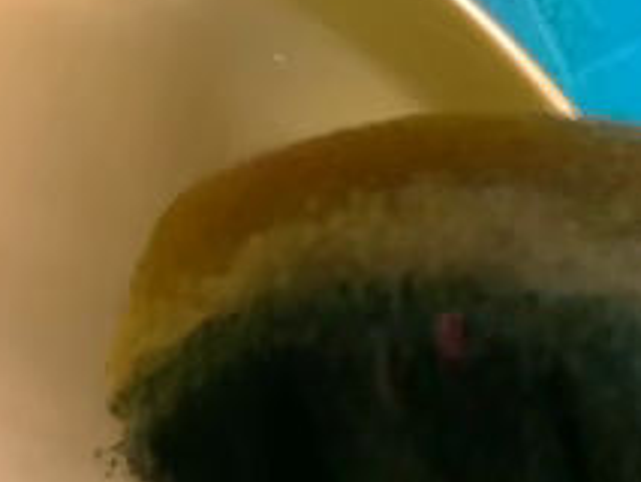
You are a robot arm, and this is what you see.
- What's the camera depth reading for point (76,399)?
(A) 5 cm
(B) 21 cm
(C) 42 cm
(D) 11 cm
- D
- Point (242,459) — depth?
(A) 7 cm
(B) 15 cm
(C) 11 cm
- A
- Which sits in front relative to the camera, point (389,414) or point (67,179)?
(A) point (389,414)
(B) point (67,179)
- A
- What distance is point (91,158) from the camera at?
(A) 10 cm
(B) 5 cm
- A
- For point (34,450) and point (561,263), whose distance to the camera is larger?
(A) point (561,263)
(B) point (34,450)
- B
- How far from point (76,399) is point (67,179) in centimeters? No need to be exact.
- 2 cm
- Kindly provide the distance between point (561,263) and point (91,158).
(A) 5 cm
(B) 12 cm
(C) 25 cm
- A
